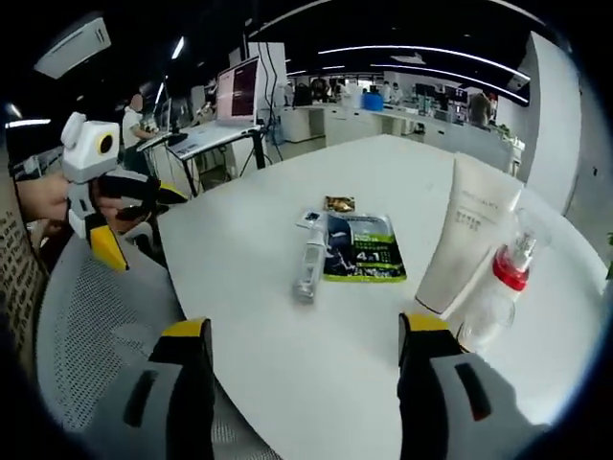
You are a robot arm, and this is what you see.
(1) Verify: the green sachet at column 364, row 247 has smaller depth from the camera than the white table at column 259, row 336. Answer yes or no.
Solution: no
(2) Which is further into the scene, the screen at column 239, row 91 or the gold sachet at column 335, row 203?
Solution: the screen
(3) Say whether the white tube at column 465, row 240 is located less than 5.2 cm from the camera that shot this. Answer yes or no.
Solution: no
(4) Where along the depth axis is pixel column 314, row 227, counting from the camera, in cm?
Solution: 34.7 cm
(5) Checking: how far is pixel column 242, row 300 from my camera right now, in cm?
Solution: 24.1 cm
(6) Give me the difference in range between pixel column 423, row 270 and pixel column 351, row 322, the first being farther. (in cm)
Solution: 4.6 cm
